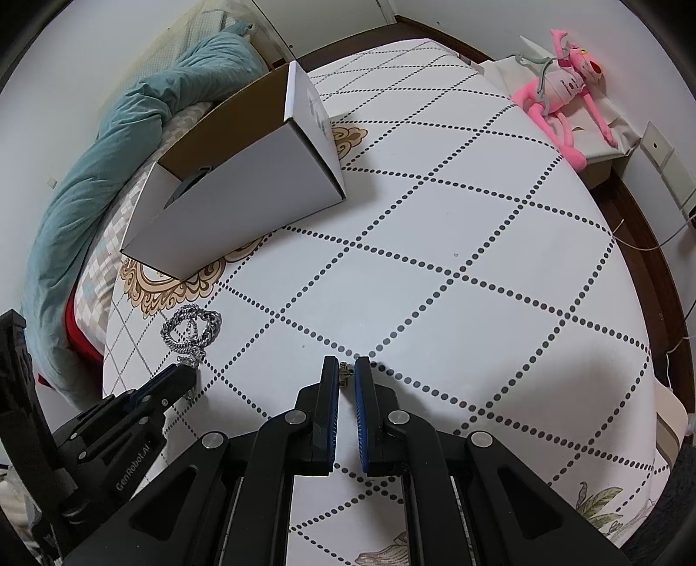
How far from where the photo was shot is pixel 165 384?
0.147 meters

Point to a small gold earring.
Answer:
(345,373)

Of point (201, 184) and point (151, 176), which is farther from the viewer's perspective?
point (151, 176)

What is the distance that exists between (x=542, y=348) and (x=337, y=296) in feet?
0.370

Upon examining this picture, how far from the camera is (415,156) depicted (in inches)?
6.37

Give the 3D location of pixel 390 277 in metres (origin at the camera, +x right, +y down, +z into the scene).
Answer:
(0.024, -0.010, 0.142)

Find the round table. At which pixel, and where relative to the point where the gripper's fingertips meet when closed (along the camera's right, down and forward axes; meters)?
(479, 283), offset (0.065, -0.043, -0.007)

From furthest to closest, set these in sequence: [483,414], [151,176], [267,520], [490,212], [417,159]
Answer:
[151,176], [417,159], [490,212], [483,414], [267,520]

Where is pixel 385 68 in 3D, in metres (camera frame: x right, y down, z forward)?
(0.045, -0.258, 0.219)

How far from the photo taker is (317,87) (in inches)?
10.03

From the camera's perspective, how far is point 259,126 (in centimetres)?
21.0

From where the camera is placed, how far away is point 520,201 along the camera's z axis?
123 mm

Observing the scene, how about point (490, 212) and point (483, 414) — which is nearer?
point (483, 414)

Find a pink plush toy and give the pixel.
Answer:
(561,96)

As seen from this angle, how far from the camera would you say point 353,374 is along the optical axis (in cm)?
13.4

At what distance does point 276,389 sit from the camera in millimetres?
148

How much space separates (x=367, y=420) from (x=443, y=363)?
59mm

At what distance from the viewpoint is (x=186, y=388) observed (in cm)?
16.4

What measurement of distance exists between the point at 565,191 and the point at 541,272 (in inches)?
2.39

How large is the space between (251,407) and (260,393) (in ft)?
0.040
